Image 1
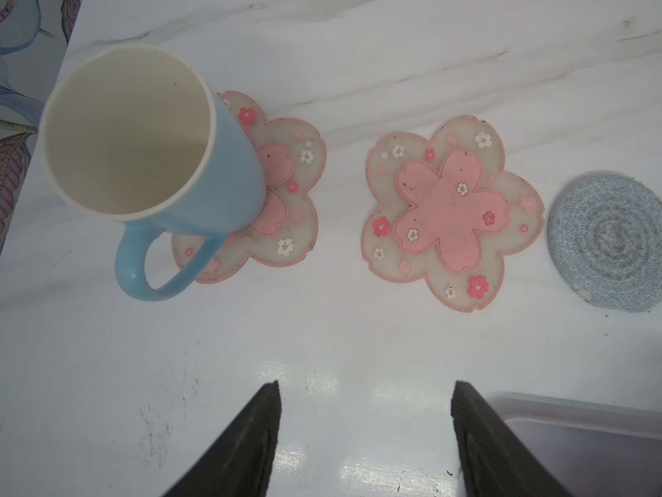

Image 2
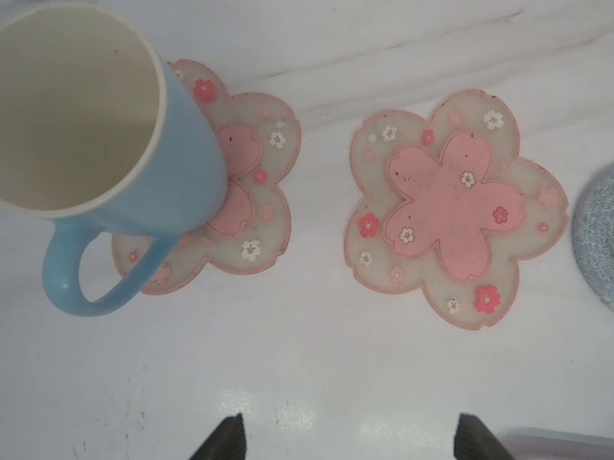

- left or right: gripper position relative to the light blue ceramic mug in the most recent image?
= right
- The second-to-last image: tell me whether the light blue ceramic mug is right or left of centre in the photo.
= left
